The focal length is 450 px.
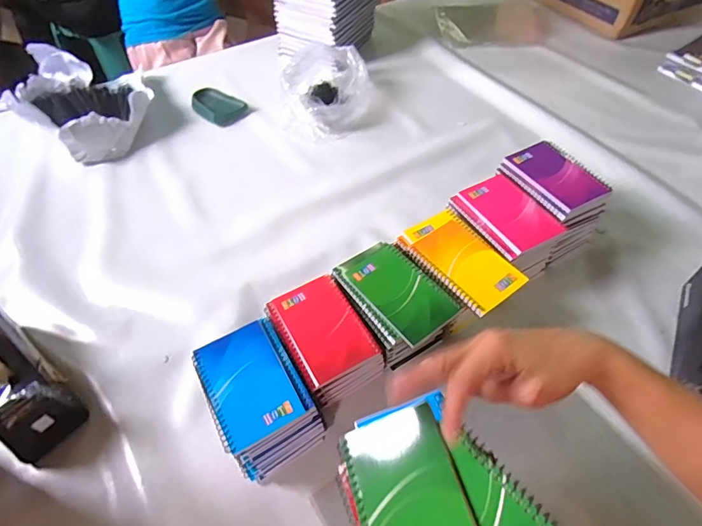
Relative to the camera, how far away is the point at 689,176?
0.749 m

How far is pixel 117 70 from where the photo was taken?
5.571 ft

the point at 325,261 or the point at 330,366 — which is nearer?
the point at 330,366

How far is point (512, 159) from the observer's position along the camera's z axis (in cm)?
64.6

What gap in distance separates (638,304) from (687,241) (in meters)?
0.177

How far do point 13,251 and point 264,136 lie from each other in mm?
456

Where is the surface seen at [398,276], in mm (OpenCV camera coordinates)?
(59, 16, 554)

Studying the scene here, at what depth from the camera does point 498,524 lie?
0.302 metres

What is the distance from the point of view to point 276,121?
0.886 metres

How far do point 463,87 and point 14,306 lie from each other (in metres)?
0.879

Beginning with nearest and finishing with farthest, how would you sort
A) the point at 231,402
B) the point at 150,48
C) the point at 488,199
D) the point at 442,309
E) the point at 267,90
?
1. the point at 231,402
2. the point at 442,309
3. the point at 488,199
4. the point at 267,90
5. the point at 150,48

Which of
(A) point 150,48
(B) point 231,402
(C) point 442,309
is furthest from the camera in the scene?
(A) point 150,48

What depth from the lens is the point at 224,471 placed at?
0.490 m

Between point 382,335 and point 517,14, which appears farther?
point 517,14

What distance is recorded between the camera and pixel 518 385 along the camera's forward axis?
1.076 feet

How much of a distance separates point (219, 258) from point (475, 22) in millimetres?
1019

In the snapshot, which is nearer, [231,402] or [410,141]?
[231,402]

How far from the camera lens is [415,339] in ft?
1.642

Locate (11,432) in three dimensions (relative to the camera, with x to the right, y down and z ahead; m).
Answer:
(-0.351, 0.175, 0.461)

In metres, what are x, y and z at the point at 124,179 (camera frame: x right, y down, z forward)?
(-0.397, -0.147, 0.784)

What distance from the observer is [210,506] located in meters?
0.468

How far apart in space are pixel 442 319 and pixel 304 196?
36.2 centimetres

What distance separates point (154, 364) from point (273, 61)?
29.32 inches
